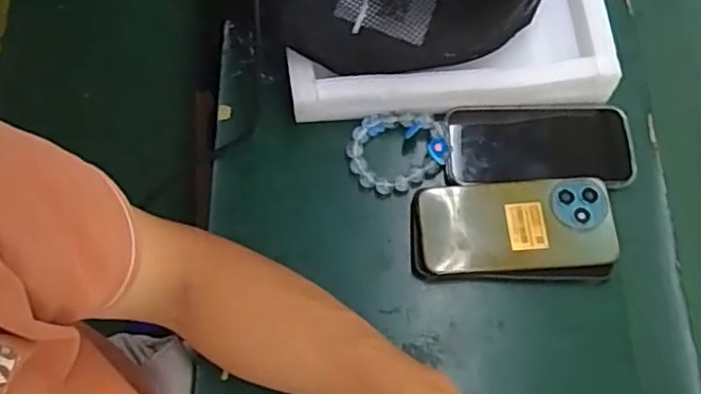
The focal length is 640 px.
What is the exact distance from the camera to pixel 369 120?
22.52 inches

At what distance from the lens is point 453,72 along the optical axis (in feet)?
1.801

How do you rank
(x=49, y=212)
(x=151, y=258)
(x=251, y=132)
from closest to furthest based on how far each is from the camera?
(x=49, y=212) < (x=151, y=258) < (x=251, y=132)

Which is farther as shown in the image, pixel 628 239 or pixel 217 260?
pixel 628 239

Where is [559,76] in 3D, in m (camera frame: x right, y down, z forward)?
(0.179, -0.103, 0.544)

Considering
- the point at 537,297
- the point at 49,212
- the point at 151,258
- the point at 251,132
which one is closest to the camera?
the point at 49,212

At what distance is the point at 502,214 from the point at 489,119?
103 mm

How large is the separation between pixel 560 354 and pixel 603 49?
0.887 ft

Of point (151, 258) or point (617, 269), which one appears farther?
point (617, 269)

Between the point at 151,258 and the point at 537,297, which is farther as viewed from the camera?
the point at 537,297

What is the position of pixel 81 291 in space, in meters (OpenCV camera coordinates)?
(-0.155, 0.054, 0.365)

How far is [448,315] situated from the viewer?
0.522m

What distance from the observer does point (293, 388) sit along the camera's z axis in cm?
47.8

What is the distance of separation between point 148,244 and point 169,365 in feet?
0.477

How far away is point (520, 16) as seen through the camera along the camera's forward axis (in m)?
0.558

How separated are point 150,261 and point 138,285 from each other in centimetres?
1.9

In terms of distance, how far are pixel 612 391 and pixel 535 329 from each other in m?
0.072

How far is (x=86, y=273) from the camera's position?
36.2 centimetres

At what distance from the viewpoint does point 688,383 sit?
1.640 feet

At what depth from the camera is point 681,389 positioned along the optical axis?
1.636 feet

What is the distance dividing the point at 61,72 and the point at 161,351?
1111mm

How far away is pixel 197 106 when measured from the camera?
1397 millimetres

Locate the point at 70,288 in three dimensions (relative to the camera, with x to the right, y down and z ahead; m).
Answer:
(-0.157, 0.051, 0.356)
